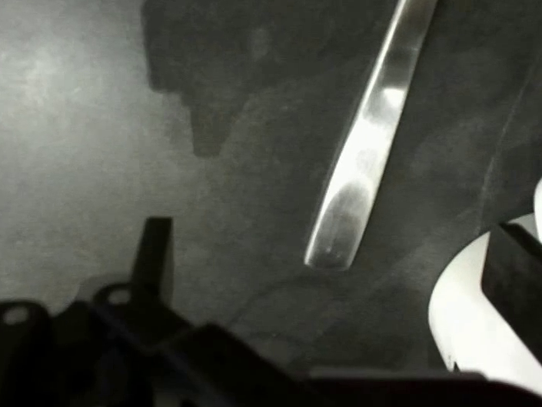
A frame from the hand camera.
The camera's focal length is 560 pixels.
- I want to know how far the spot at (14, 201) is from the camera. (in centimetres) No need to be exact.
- About 19 centimetres.
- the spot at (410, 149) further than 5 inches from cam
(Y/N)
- Y.
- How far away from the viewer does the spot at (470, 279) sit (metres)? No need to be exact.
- About 0.21 metres.
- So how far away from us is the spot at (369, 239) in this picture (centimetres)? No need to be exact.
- About 21 centimetres.
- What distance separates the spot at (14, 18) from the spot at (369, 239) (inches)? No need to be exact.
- About 6 inches.
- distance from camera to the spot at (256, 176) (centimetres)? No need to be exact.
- About 19 centimetres.
